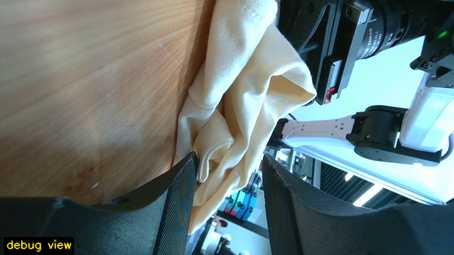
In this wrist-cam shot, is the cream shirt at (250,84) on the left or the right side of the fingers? right
